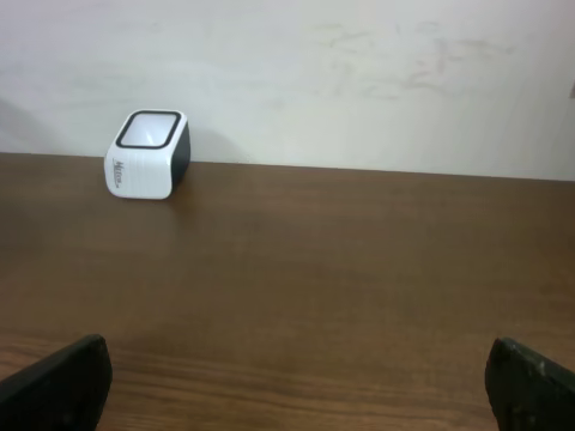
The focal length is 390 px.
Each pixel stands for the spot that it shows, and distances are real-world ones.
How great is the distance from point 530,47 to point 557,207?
222 millimetres

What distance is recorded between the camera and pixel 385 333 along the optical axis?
32.3cm

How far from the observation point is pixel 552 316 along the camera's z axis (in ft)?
1.12

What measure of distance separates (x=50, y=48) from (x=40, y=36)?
0.066 ft

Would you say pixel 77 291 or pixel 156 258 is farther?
pixel 156 258

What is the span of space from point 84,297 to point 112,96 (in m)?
0.37

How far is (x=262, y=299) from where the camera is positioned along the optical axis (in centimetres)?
36.0

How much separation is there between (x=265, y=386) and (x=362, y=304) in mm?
119

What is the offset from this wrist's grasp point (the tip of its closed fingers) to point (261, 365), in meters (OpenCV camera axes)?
(-0.021, 0.080, 0.201)

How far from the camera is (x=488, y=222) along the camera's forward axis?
1.591 feet

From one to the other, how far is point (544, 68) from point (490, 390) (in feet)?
1.93

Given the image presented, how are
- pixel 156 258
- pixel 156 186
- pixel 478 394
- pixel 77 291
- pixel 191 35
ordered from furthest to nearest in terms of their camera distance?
pixel 191 35 > pixel 156 186 > pixel 156 258 > pixel 77 291 > pixel 478 394

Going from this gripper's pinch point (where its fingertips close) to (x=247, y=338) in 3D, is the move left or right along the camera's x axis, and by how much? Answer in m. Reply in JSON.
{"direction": "left", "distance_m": 0.035}

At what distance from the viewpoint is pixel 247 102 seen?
0.59m

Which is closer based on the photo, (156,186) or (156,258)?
(156,258)

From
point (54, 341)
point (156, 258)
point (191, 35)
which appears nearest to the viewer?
point (54, 341)

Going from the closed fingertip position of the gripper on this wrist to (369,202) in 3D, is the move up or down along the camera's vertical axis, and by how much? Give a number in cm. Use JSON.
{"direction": "up", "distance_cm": 5.2}

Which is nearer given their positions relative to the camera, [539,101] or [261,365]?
[261,365]

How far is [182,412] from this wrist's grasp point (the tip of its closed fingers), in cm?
20.8

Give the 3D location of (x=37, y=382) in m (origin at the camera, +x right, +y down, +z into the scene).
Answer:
(-0.045, 0.030, 0.071)

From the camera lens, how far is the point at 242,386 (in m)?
0.28

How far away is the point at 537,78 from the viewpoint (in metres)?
0.53

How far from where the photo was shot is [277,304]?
35.3 centimetres

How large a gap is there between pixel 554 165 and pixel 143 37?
2.135 ft

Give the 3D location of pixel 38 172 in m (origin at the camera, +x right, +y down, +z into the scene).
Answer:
(-0.383, -0.066, 0.602)

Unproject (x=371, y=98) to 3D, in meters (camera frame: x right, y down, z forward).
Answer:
(0.125, -0.173, 0.572)

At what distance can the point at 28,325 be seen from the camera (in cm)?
33.3
